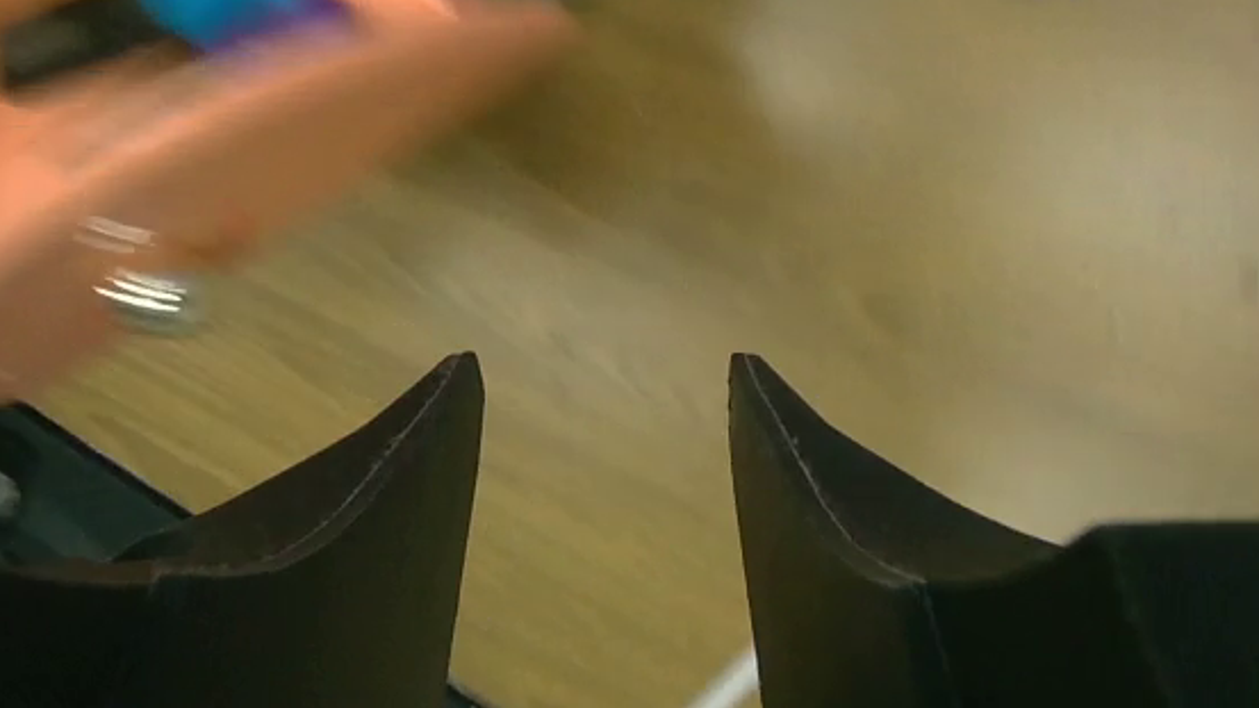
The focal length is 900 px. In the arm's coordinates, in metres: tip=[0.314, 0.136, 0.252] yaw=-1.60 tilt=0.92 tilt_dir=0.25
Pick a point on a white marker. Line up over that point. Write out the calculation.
White marker: at (736, 684)
Going straight down, the gripper lands at: (815, 304)
Error right in the image ≈ -0.036 m
Error up in the image ≈ -0.166 m
Image right, in the arm's axes = (cos(yaw), sin(yaw)) = (cos(-1.60), sin(-1.60)) = (-0.029, -1.000)
Image up, in the arm's axes = (-sin(yaw), cos(yaw)) = (1.000, -0.029)
Move = error right × image right + error up × image up = -0.036 × (-0.029, -1.000) + (-0.166) × (1.000, -0.029) = (-0.165, 0.041) m
Target = tip + move = (0.314, 0.136) + (-0.165, 0.041) = (0.149, 0.177) m
Distance to move = √((-0.165)² + 0.041²) = 0.170 m
Lined up before the move (within 0.02 m)? 0.170 ≥ 0.02, so no
